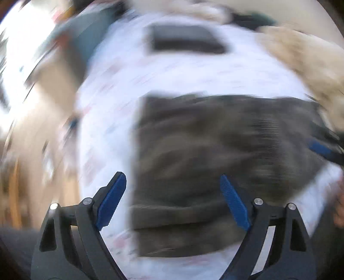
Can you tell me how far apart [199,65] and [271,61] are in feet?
1.494

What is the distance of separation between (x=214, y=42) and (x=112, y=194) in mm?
548

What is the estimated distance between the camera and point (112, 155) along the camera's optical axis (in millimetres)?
216

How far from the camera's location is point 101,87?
0.309 meters

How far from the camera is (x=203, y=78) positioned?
34.5 centimetres

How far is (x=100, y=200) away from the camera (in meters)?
0.068

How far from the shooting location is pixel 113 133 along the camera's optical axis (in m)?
0.241

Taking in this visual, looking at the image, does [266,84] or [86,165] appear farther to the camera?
[266,84]

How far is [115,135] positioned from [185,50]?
0.384 meters

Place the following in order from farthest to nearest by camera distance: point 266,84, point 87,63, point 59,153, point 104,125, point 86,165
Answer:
point 59,153, point 266,84, point 87,63, point 104,125, point 86,165

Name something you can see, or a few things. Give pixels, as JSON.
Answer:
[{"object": "pants", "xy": [215, 161]}, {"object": "cream blanket", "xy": [305, 60]}]

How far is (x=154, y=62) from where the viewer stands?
37.4 centimetres

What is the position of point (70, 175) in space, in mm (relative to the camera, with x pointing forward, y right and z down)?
(630, -649, 233)

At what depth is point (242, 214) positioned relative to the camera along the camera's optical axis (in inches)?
2.46

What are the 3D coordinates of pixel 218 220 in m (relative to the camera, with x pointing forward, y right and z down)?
(0.155, 0.065, 0.117)

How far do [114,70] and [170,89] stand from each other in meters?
0.198

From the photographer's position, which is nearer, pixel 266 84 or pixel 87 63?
pixel 87 63

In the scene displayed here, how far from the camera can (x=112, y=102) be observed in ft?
0.941
